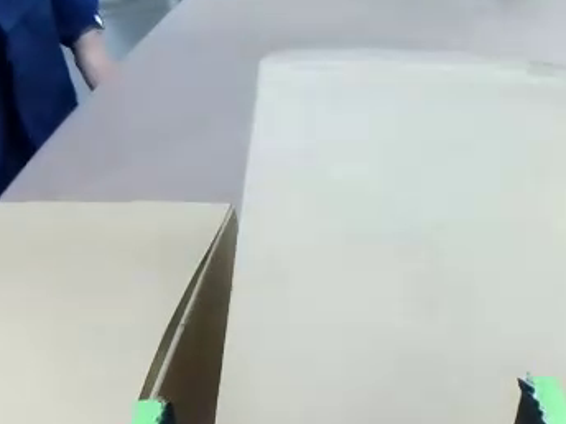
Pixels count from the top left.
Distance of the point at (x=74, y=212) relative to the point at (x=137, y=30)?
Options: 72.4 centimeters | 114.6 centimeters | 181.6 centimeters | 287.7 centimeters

114.6 centimeters

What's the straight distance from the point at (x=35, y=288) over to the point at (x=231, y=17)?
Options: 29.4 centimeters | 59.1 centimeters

59.1 centimeters

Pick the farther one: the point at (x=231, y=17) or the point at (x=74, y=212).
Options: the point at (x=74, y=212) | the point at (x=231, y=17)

the point at (x=231, y=17)

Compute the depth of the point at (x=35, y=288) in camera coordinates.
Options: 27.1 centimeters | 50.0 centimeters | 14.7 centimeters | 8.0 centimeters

27.1 centimeters

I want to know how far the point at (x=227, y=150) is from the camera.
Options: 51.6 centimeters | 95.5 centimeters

51.6 centimeters

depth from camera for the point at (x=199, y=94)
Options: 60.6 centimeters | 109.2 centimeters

60.6 centimeters

